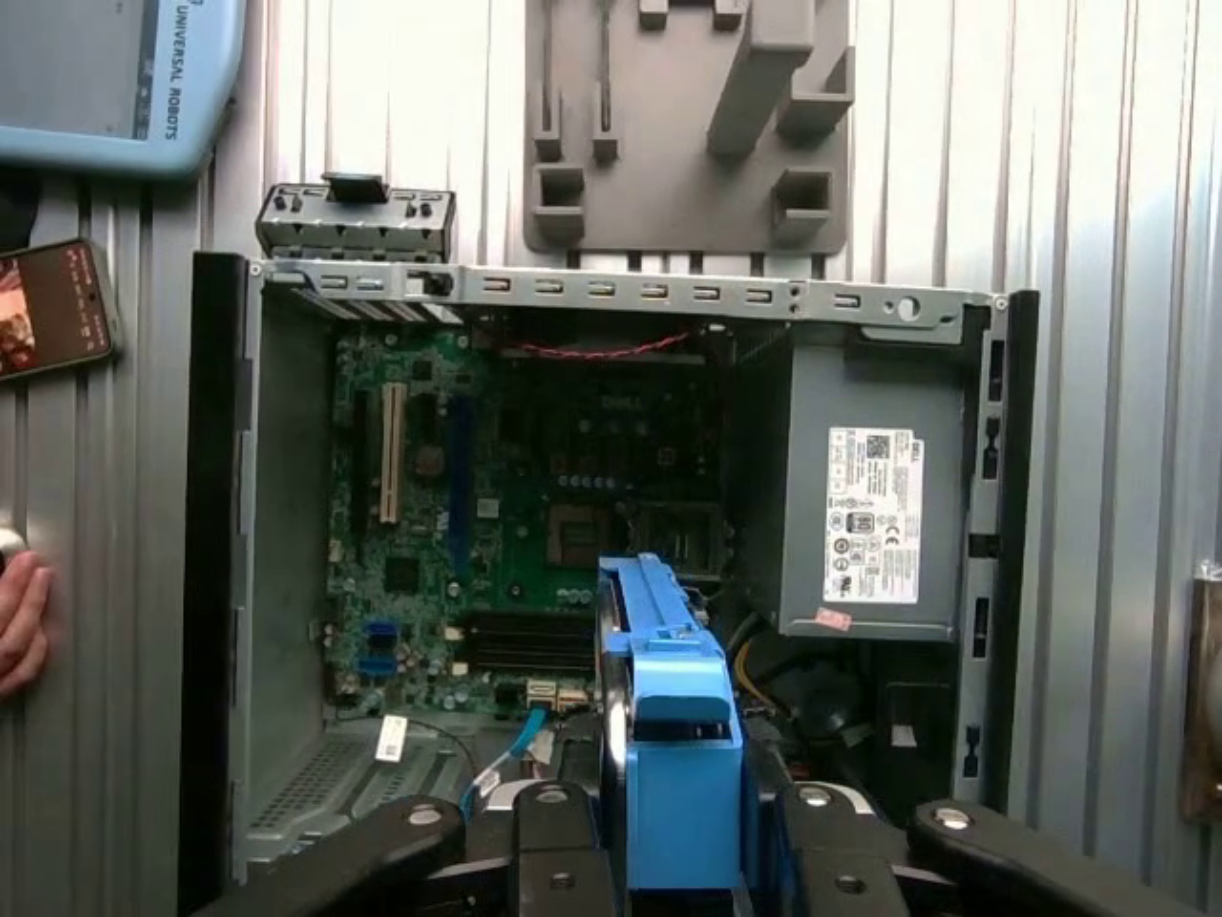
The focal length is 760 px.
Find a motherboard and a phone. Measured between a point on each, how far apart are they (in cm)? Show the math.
Motherboard: pixel (537, 497), depth ~ 47.1 cm
Phone: pixel (48, 308), depth ~ 47.2 cm
Difference across the image ~ 33.2 cm
Depth difference = 47.2 - 47.1 = 0.1 cm
Straight-line distance = sqrt(difference across the image**2 + depth difference**2) = sqrt(33.2**2 + 0.1**2) = 33.2 cm
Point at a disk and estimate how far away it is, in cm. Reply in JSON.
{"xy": [669, 726], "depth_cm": 13.8}
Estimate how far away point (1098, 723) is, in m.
0.496
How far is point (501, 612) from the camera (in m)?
0.471
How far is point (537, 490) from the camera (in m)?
0.471
